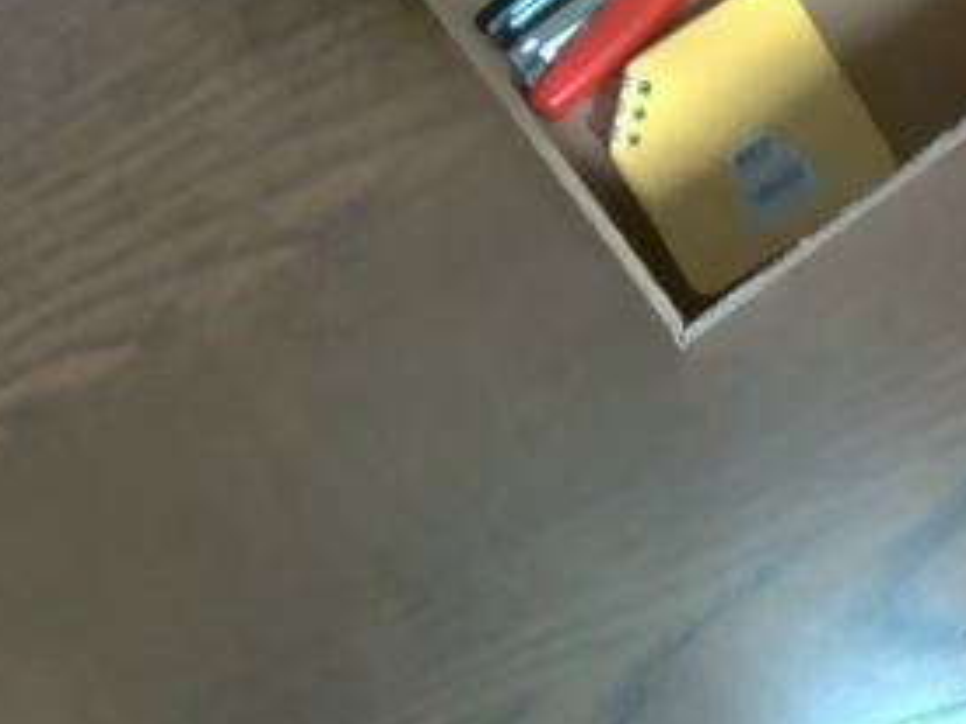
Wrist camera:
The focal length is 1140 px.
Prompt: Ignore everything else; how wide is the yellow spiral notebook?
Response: 79mm

